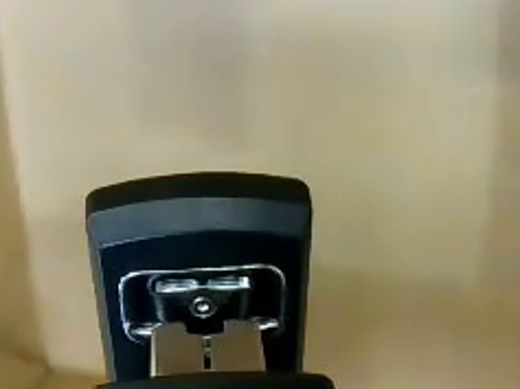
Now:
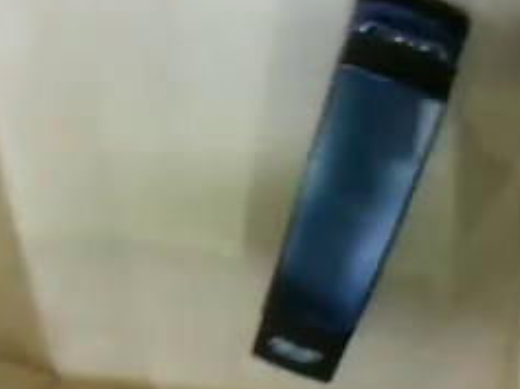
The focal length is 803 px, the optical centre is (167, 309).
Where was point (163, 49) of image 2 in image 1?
[200, 32]
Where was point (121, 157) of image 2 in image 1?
[143, 142]
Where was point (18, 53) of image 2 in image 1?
[42, 26]
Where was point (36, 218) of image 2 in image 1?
[43, 202]
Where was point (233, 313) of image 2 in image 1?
hidden
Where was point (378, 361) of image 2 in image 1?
[392, 368]
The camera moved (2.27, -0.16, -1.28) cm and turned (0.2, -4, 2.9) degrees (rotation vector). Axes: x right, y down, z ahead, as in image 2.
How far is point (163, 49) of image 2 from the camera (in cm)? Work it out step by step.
Match in image 1: (200, 32)
Lens distortion: too large to triangulate
Depth by eye ≈ 24.0 cm
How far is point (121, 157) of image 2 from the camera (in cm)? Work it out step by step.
Match in image 1: (143, 142)
Lens distortion: small
Corrected for the turn = (143, 142) rotated by (-0.2, 4, -2.9) degrees = (191, 145)
Disparity in x = 191 − 121 = 70 px
Pixels from centre = 191 − 167 = 24 px
Depth = (focal length × move right − pixels from centre × move ahead) / disparity = (803 × 2.27 − 24 × (-1.28)) / 70 = (1822.81 − (-30.72)) / 70 = 1853.53 / 70 = 26.5 cm
